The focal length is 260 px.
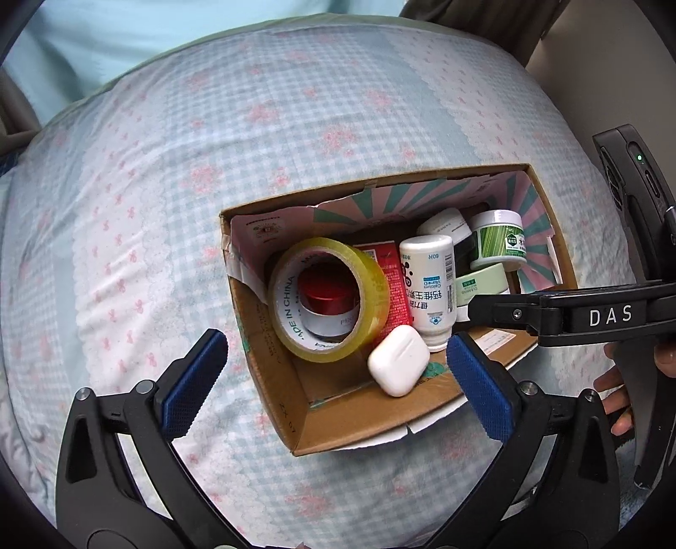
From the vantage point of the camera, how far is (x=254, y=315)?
0.17 m

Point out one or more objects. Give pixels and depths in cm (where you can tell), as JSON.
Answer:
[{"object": "red carton", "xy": [393, 286]}, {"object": "green-labelled jar", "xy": [499, 240], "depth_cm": 22.8}, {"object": "white earbud case", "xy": [399, 365], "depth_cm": 17.5}, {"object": "bed", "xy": [211, 147], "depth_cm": 27.4}, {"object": "white pill bottle", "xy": [429, 291], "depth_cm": 20.0}, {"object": "open cardboard box", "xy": [271, 380], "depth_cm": 15.0}]

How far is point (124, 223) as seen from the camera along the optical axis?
23.7 cm

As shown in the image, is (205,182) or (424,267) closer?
(424,267)

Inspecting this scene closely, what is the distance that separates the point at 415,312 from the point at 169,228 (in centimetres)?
26.9

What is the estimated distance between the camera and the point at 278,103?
301mm

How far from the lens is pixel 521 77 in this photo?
432 mm

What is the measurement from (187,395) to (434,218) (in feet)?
0.78

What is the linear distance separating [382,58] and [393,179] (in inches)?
13.69

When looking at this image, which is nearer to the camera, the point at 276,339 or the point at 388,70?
the point at 276,339

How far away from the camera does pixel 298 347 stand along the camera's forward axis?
0.18 m

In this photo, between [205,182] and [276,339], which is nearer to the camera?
[276,339]

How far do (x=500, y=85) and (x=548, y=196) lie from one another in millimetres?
280

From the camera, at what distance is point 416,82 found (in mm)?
348

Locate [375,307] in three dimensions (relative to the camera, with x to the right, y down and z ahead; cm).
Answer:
(2.5, 3.2, 17.4)

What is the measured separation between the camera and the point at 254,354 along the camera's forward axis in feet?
0.46

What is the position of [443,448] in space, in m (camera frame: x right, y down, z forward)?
(0.118, 0.213, 0.218)

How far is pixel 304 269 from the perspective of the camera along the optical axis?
0.22m
